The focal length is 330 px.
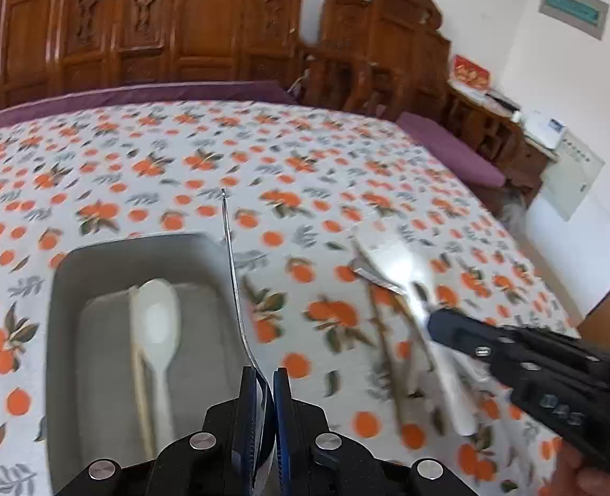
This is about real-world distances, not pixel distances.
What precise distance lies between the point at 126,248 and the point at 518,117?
2.012 meters

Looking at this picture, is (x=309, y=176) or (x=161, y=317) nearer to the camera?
(x=161, y=317)

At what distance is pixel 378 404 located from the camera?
218 millimetres

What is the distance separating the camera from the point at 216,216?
0.329 meters

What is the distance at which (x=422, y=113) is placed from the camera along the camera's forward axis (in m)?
1.473

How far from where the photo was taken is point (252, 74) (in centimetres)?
114.7

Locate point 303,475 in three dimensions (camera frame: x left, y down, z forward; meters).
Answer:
(-0.001, 0.054, 0.065)

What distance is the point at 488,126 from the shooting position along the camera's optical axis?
1236 millimetres

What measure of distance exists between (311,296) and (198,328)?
0.332 feet

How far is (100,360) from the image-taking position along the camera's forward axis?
18.2 cm

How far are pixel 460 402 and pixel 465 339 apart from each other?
0.137 ft

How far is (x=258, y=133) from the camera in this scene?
0.515m

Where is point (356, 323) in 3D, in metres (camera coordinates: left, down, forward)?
(-0.045, 0.063, 0.270)

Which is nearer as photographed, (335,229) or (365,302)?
(365,302)

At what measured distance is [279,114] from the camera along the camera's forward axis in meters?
0.613

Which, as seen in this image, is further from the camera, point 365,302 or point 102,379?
point 365,302

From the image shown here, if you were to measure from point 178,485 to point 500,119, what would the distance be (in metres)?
1.550

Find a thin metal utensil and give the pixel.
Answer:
(237,297)
